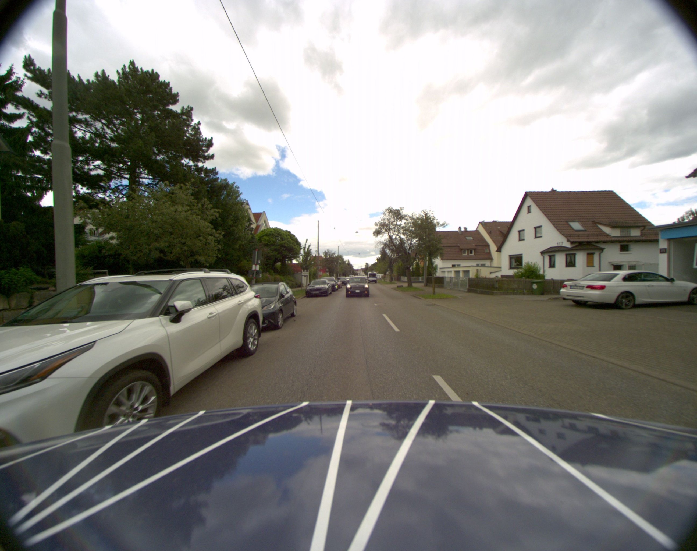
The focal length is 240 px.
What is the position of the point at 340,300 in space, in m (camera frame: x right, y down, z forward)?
(-0.64, 1.54, 16.98)

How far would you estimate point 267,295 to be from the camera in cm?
982

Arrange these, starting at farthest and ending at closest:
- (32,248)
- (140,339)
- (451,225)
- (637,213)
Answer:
(637,213) > (451,225) > (32,248) > (140,339)

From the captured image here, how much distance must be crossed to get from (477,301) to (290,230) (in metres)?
29.1

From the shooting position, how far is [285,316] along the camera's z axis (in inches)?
331

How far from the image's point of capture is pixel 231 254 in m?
18.7

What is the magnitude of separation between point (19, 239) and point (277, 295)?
6844 millimetres

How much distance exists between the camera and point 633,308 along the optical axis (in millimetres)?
8845

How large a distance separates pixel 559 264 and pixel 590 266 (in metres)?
1.98

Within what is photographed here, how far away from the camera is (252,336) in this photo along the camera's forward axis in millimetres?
5110

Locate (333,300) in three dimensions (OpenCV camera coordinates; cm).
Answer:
(-113, 156, 1690)

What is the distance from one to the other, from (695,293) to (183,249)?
1824 cm

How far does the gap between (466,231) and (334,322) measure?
48857 mm

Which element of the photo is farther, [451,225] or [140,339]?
[451,225]

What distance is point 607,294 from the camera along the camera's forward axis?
880 centimetres

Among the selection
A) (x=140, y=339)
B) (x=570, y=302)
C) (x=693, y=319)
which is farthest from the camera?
(x=570, y=302)

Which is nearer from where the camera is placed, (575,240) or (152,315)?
(152,315)

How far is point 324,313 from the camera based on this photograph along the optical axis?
1131 centimetres

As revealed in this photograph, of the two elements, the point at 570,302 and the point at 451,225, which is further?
the point at 451,225

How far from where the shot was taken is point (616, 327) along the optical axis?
23.0ft

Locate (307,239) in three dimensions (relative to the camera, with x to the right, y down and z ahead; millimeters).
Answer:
(-4686, -4280, 27207)

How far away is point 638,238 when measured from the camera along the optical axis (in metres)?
21.1

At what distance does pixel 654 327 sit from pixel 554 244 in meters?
19.5
